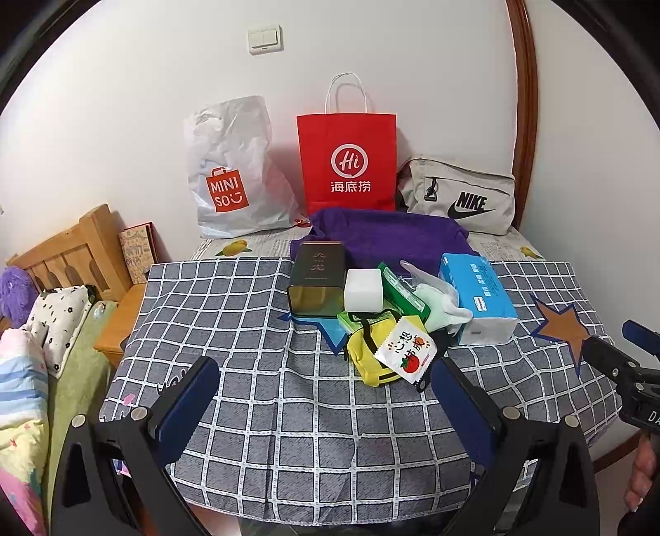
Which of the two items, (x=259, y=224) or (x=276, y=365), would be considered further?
(x=259, y=224)

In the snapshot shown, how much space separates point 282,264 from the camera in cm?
46.1

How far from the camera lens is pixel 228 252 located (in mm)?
537

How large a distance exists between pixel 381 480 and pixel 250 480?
132mm

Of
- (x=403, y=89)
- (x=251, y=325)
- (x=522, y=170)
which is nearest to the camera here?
(x=251, y=325)

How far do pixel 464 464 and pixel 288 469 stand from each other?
0.18 meters

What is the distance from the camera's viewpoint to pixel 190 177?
0.50 meters

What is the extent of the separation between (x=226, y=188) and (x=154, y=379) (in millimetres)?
398

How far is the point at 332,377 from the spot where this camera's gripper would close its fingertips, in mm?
180

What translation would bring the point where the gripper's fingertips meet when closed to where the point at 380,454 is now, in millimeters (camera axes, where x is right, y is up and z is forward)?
(55, -134, 80)

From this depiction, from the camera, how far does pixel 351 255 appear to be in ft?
1.45

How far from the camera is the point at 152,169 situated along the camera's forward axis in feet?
1.99

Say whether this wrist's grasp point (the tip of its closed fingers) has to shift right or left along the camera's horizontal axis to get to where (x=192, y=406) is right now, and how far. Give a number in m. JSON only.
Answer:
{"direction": "left", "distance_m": 0.049}

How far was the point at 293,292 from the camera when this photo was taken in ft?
1.15

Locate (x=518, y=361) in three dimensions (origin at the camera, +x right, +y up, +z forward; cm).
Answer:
(27.4, -10.7, 27.2)

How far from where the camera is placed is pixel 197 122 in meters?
0.39

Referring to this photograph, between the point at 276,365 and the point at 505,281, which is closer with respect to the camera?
the point at 276,365

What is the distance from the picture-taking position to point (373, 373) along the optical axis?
0.27 m

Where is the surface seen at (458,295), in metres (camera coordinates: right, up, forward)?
(0.189, -0.012, 0.324)

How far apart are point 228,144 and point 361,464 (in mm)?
569

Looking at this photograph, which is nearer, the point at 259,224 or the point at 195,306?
the point at 195,306

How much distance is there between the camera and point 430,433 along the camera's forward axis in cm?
22.5

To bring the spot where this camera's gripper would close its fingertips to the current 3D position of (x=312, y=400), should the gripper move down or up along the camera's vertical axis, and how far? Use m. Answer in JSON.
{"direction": "down", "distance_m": 0.090}

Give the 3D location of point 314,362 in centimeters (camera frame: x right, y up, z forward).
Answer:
(-1.5, -9.5, 30.8)

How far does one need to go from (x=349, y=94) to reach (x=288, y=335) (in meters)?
0.62

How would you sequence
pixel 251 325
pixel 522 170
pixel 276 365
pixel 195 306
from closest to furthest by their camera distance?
pixel 276 365, pixel 251 325, pixel 195 306, pixel 522 170

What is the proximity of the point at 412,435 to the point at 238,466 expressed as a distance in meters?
0.19
